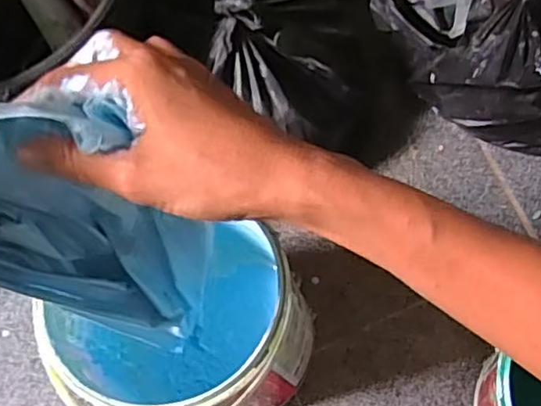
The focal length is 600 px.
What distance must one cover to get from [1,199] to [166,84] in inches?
4.20

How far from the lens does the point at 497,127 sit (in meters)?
0.621

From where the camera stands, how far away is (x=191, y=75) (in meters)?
0.290

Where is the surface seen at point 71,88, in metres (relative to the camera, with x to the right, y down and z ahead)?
(-0.082, -0.046, 0.305)

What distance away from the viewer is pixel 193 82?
11.33 inches

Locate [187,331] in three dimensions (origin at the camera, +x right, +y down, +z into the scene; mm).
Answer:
(-65, 106, 511)

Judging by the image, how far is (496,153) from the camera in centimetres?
66.7

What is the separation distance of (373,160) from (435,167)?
71 millimetres

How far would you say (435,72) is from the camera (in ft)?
1.921

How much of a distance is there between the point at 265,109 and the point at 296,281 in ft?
0.574

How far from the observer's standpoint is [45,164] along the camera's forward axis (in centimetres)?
30.5

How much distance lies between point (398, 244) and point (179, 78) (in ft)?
0.383

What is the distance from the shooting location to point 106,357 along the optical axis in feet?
1.821

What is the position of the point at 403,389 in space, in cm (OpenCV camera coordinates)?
(13.4, 18.7, 58.0)

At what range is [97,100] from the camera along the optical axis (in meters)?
0.295

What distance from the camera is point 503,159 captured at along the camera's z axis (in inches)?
26.08
